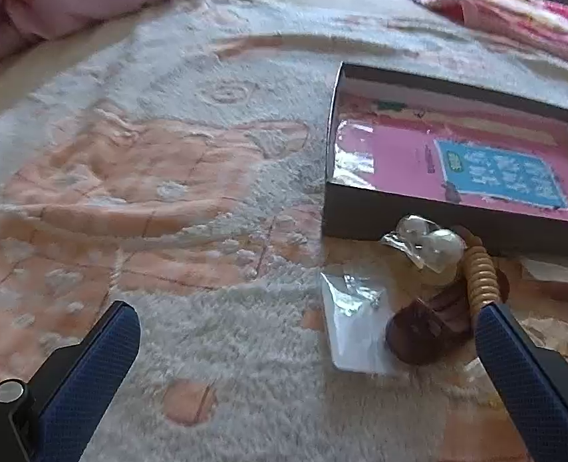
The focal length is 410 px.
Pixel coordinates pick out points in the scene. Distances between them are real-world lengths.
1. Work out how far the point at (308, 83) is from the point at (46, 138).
29.3 cm
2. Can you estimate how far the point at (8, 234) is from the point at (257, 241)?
17.0 cm
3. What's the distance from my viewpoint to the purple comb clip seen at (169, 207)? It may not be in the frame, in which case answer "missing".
missing
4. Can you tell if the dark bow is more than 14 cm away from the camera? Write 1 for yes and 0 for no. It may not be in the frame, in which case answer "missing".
1
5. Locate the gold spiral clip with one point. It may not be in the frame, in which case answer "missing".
(479, 280)
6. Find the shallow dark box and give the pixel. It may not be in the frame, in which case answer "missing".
(497, 237)
